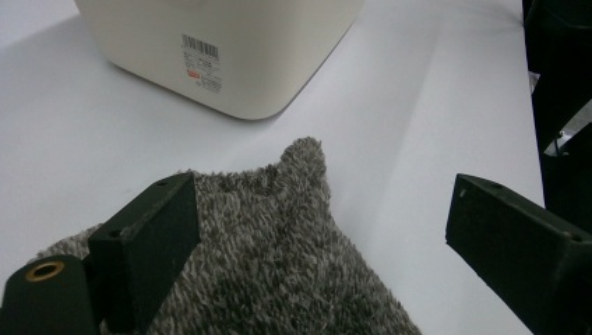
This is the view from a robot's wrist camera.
Going straight from the point at (527, 150) to the fuzzy grey knitted cloth at (278, 237) covers 239 mm.
Looking at the point at (117, 180) and the fuzzy grey knitted cloth at (278, 237), the camera sits closer to the fuzzy grey knitted cloth at (278, 237).
The real-world distance between the point at (151, 94) and the point at (64, 211) is approximately 108 mm.
Depth-wise, of the point at (527, 150) and the point at (64, 211), the nearer is the point at (64, 211).
The depth gap between the point at (555, 270) and the farther point at (528, 150) is 189 mm.
Subtracting the depth of the point at (57, 232) from that of the point at (151, 94) gives 74 mm.
Between the point at (555, 270) and the point at (117, 180), the distance is 207 mm.
